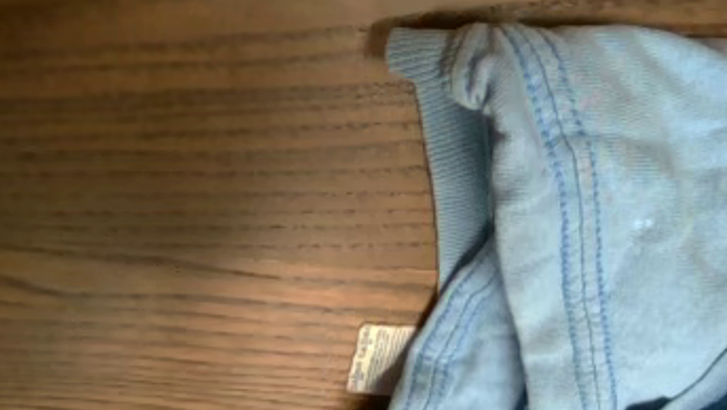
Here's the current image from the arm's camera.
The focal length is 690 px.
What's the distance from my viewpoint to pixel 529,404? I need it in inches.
8.7
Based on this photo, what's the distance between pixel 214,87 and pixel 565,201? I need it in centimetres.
9.8
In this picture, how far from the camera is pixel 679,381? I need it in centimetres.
22.2
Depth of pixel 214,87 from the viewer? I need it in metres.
0.164
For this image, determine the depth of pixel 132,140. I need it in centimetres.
16.7
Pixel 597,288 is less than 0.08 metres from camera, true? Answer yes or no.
no
